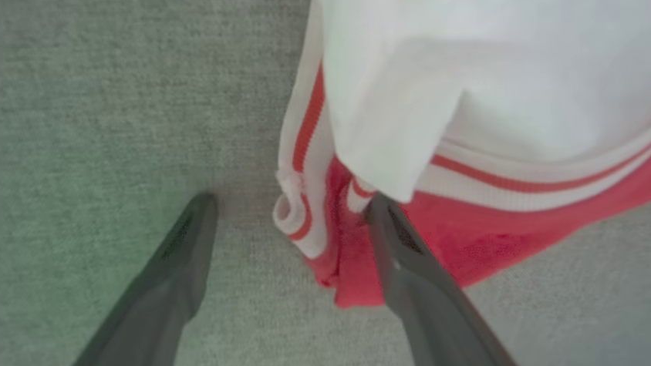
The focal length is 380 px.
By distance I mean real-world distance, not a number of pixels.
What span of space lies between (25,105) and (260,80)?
0.055 metres

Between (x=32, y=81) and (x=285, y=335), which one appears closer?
(x=32, y=81)

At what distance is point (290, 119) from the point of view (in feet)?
0.313

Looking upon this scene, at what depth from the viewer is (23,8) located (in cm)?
7.1

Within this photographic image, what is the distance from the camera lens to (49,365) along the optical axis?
116mm

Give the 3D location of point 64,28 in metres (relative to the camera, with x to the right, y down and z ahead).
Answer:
(-0.057, -0.034, 0.075)

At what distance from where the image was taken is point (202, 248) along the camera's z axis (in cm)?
8.6

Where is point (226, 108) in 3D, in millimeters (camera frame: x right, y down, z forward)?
(-25, -19, 91)

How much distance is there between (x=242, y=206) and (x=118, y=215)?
3.3 cm

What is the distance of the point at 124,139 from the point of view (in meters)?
0.088

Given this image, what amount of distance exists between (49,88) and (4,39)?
0.045 ft

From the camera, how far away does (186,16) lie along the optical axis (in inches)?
3.14

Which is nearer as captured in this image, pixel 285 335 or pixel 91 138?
pixel 91 138

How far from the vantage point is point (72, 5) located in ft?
0.241

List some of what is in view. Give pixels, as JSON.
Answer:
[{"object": "garment", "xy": [539, 28]}]

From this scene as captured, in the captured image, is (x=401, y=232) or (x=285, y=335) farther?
(x=285, y=335)

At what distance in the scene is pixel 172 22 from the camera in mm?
80

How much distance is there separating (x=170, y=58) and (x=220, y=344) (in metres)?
0.093
